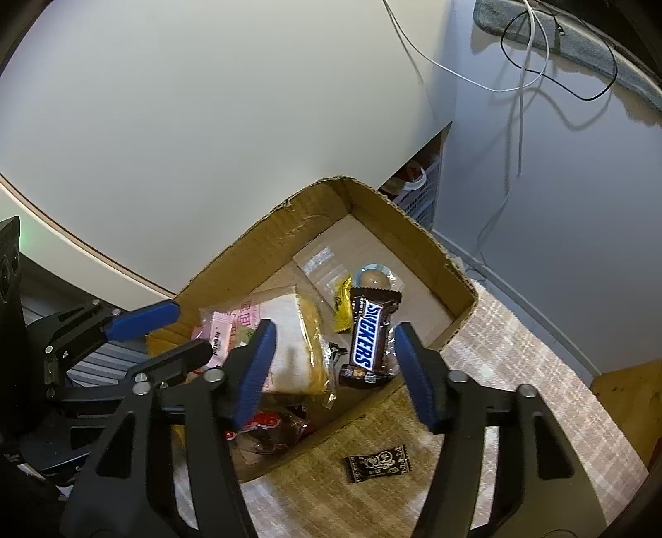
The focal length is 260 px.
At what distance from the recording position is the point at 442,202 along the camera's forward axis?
74.3 centimetres

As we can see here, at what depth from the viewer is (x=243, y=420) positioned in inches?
2.64

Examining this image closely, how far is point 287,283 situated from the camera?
25.0cm

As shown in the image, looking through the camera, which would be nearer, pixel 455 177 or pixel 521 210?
pixel 521 210

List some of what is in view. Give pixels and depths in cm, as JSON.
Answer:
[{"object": "checked tablecloth", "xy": [516, 372], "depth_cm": 16.2}, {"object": "open cardboard box", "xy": [289, 223], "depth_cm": 23.6}, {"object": "jelly cup", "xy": [374, 279], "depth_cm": 21.5}, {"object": "yellow packet", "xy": [343, 304], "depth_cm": 20.5}, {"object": "black sachet", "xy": [379, 461], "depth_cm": 15.6}]

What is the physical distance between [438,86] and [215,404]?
53.0 cm

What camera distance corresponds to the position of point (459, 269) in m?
0.154

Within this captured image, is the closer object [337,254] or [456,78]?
[337,254]

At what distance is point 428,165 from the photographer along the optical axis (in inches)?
23.24

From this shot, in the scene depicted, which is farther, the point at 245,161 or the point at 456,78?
the point at 456,78

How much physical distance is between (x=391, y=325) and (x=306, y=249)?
0.113 meters

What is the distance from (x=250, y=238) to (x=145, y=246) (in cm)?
11.1

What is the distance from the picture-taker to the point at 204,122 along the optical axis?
0.177 metres

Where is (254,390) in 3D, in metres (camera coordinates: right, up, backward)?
(-0.029, -0.048, -0.084)

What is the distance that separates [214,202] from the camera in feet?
0.777

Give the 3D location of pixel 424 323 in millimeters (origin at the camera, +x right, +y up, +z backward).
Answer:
(78, -52, -202)

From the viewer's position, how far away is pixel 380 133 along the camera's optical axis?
0.350 metres

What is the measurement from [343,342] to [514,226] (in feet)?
1.985
